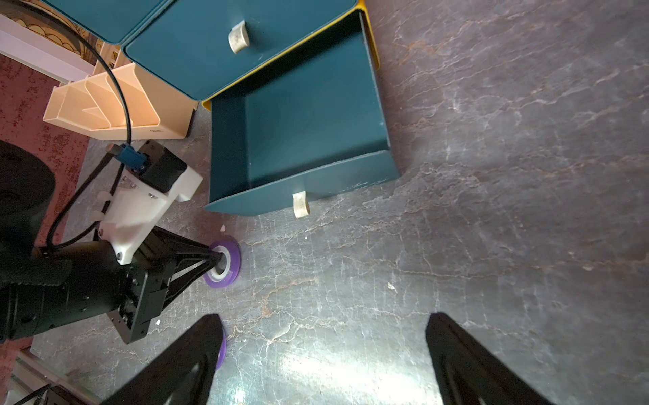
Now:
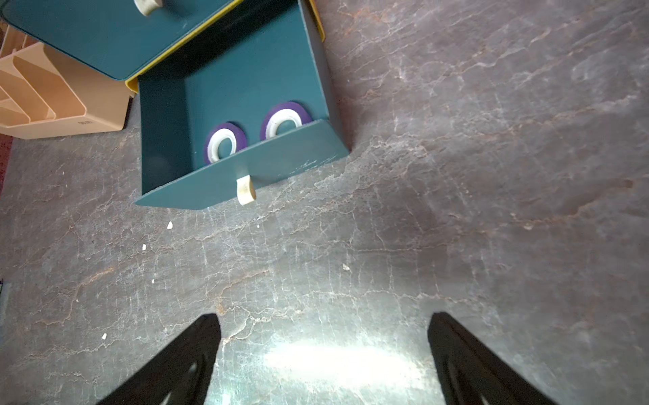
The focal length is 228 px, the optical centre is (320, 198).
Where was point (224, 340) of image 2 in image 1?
[268, 341]
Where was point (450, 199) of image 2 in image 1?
[503, 231]
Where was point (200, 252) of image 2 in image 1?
[250, 256]
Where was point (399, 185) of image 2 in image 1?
[449, 213]
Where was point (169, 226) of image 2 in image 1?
[222, 229]
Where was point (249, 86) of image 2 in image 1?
[304, 107]
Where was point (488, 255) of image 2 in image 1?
[542, 291]
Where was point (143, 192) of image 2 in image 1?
[211, 200]
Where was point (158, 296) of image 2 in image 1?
[208, 292]
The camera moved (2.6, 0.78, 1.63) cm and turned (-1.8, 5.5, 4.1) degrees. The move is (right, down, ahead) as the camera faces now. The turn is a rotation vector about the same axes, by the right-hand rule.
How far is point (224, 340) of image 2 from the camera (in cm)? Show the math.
Match in image 1: (268, 341)
Lens distortion: small, but non-square pixels can throw off triangulation
Depth ≈ 22.1 cm
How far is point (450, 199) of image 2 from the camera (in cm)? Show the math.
Match in image 1: (503, 231)
Lens distortion: small
With the camera's turn undone = (503, 231) rotated by (1.8, -5.5, -4.1) degrees = (470, 210)
Shift in x = 470 - 450 = 20 px
Pixels from centre = 470 - 320 = 150 px
Depth = (focal length × move right - pixels from centre × move ahead) / shift = (228 × 2.6 - 150 × 1.63) / 20 = (592.8 - 244.5) / 20 = 348.3 / 20 = 17.4 cm
